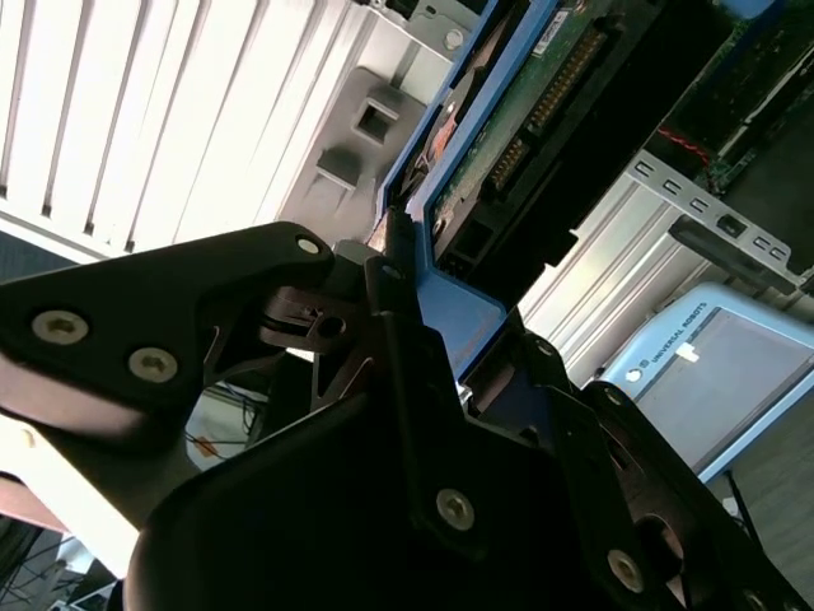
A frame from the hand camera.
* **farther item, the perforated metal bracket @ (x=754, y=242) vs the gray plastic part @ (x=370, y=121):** gray plastic part
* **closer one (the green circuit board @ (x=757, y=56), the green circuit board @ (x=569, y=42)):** green circuit board @ (x=569, y=42)
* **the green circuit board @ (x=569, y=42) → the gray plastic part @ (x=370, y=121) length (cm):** 31
